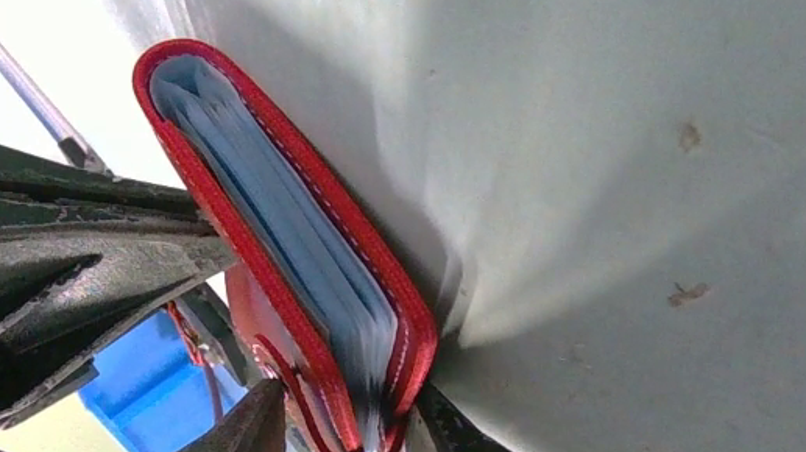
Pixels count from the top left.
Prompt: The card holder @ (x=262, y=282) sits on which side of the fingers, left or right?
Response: Pretty sure it's left.

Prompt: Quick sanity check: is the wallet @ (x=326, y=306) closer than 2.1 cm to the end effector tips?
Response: nope

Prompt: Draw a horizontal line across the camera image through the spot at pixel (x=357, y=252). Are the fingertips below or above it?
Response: The fingertips appear below the spot at pixel (x=357, y=252) in the camera image.

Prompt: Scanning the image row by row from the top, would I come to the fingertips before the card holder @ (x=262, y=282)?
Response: Nope.

